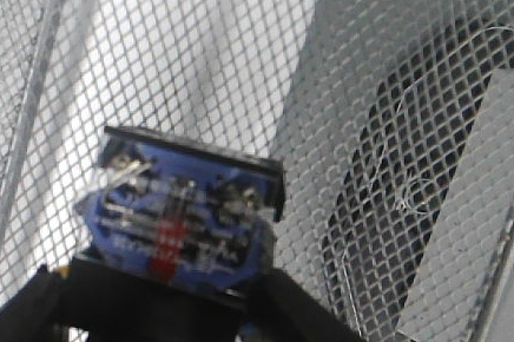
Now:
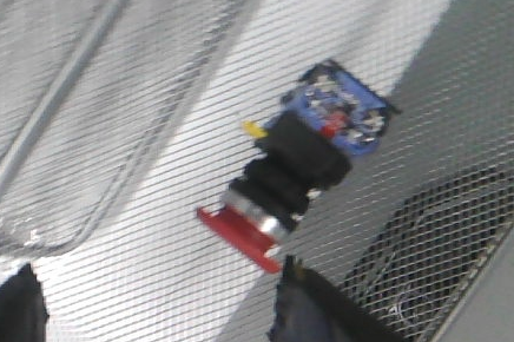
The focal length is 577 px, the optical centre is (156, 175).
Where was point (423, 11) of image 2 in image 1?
out of view
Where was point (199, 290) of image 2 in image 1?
out of view
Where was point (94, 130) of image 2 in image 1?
out of view
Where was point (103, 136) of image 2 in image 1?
out of view
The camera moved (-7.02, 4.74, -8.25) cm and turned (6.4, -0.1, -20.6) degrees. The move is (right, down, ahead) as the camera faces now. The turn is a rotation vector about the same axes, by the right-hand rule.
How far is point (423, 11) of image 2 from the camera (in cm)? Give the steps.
In image 1: out of view, so can't triangulate
Depth ≈ 31.8 cm
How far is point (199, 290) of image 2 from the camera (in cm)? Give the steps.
In image 1: out of view, so can't triangulate
Depth ≈ 33.2 cm
